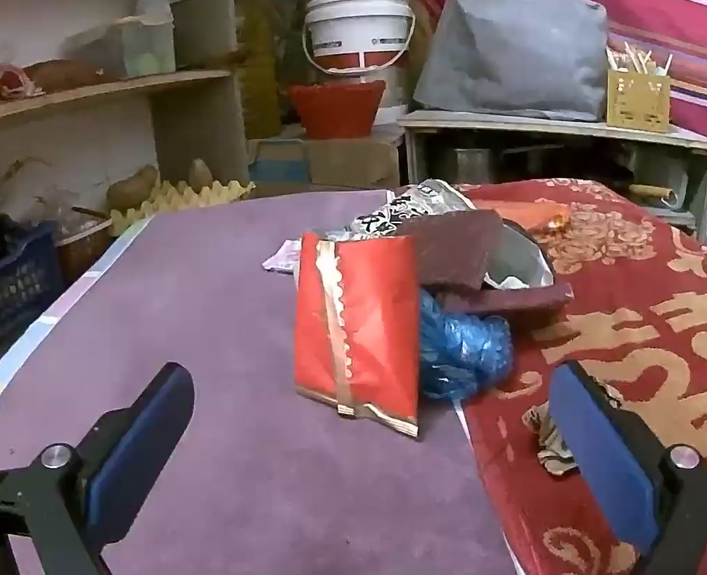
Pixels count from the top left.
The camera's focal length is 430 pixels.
Using depth, how far is the red foil packet near [359, 325] from the purple-covered desk near [228, 501]?
A) 46.2 cm
B) 17.6 cm
C) 28.5 cm
D) 10.9 cm
D) 10.9 cm
Camera-to-purple-covered desk near [228, 501] range?
A) 18.7 cm
B) 28.3 cm
C) 12.3 cm
A) 18.7 cm
whats closer to the camera pixel [615, 155] or the red foil packet near [359, 325]
A) pixel [615, 155]
B) the red foil packet near [359, 325]
B) the red foil packet near [359, 325]
Need depth of the crumpled blue plastic bag near [464, 353] from the camera.
A) 34.8 cm
B) 22.6 cm
C) 9.6 cm
D) 14.7 cm
B) 22.6 cm
which is deeper pixel [21, 358] or pixel [201, 45]
A) pixel [201, 45]
B) pixel [21, 358]
A) pixel [201, 45]
